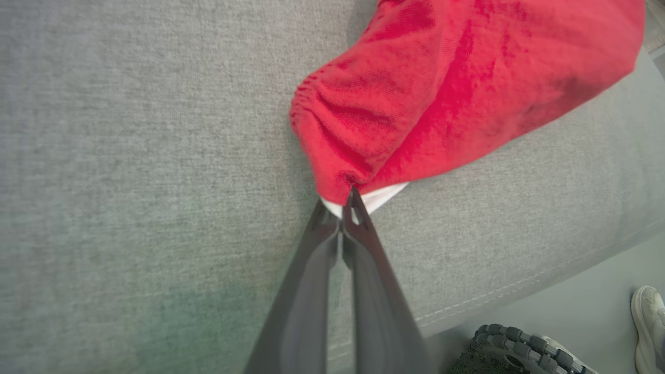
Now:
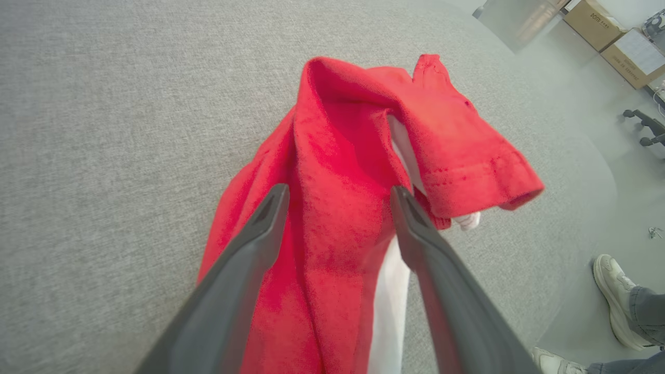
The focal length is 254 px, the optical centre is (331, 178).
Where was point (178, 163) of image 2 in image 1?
out of view
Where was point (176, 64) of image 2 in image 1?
out of view
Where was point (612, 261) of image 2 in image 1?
[656, 294]
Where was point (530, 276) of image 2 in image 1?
[615, 175]
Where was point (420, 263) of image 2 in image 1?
on the gripper
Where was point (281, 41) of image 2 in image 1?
out of view
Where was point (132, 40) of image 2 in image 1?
out of view
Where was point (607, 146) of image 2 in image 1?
out of view
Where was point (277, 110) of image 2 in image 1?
out of view
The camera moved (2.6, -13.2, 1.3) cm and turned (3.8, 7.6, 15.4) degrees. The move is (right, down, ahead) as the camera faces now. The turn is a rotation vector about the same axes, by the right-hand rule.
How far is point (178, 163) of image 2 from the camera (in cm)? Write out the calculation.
Match in image 1: out of view, so can't triangulate
Depth ≈ 13.9 cm
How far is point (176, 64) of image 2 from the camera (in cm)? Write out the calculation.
Match in image 1: out of view, so can't triangulate
Depth ≈ 17.0 cm
